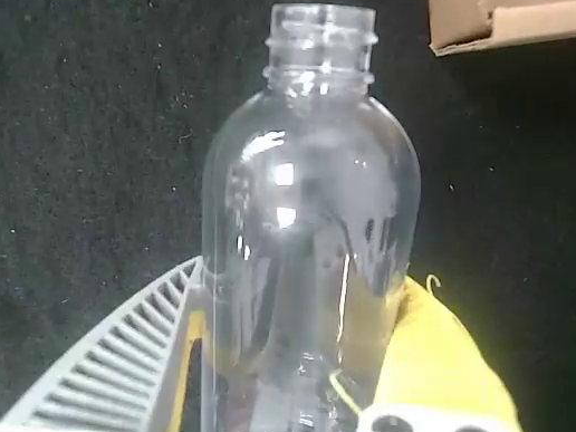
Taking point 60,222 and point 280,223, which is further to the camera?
point 60,222

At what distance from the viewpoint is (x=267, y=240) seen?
3.97 inches

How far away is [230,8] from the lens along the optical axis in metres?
0.165

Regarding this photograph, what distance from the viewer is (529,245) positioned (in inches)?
7.02

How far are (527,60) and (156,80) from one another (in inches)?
4.83

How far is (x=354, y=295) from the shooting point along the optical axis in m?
0.104

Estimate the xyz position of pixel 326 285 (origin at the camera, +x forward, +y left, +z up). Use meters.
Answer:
(0.101, -0.008, -0.014)

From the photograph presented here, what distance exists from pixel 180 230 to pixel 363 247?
96 millimetres

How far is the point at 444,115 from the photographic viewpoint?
0.559ft

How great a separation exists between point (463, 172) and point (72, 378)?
137 millimetres

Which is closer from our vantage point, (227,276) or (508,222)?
(227,276)

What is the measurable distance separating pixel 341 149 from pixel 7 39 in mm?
136

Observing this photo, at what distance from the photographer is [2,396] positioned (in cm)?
19.5

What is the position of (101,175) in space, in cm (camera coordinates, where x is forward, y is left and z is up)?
(17.8, 6.7, 1.4)

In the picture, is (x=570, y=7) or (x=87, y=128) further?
(x=87, y=128)

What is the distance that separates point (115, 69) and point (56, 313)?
9.2 centimetres

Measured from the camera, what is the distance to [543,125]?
17.0 cm

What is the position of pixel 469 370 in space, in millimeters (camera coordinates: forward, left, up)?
(95, -33, -28)

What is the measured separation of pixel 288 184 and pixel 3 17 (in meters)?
0.135

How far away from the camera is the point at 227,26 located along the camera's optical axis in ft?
0.546

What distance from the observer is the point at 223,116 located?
0.173 m
